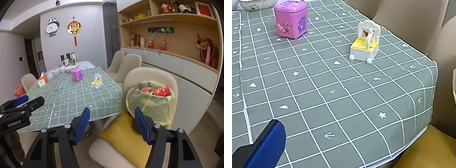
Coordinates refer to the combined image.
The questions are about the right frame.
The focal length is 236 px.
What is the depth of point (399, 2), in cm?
124.2
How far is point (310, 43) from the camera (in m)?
0.615
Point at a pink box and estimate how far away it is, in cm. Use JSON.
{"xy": [291, 19], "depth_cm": 59.0}
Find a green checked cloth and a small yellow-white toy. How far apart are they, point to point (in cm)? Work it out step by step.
Green checked cloth: at (241, 91), depth ≈ 42.3 cm
Small yellow-white toy: at (364, 42), depth ≈ 57.6 cm
Gap across the image ≈ 27.0 cm
Depth gap = 57.6 − 42.3 = 15.3 cm
Straight-line distance = √(gap across the image² + depth gap²) = √(27.0² + 15.3²) = 31.0 cm
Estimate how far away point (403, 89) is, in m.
0.467
